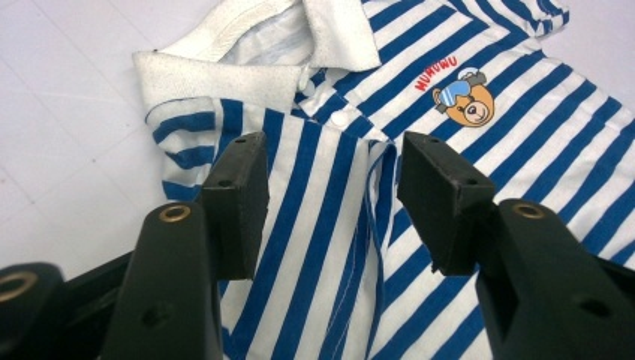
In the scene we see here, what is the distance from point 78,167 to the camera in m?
0.152

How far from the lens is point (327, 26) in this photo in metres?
0.174

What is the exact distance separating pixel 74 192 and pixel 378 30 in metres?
0.181

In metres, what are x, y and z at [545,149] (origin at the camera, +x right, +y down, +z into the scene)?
(0.129, -0.018, 0.183)

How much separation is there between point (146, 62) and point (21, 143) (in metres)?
0.069

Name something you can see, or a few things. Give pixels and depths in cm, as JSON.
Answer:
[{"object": "white collar", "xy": [220, 80], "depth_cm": 15.8}]

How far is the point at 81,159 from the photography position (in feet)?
0.501

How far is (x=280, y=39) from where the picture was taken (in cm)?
18.4

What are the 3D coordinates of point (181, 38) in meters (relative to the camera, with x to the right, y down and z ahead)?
(-0.075, -0.079, 0.179)

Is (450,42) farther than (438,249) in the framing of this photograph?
Yes

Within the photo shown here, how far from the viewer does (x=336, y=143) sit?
6.35 inches

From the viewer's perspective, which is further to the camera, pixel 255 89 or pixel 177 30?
pixel 177 30

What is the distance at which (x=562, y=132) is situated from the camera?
18.8 centimetres

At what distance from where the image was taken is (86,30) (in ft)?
0.570

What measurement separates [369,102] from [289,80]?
0.152 ft

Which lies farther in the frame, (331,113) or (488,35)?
(488,35)

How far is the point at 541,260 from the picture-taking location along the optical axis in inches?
2.41

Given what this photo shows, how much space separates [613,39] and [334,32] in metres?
0.196
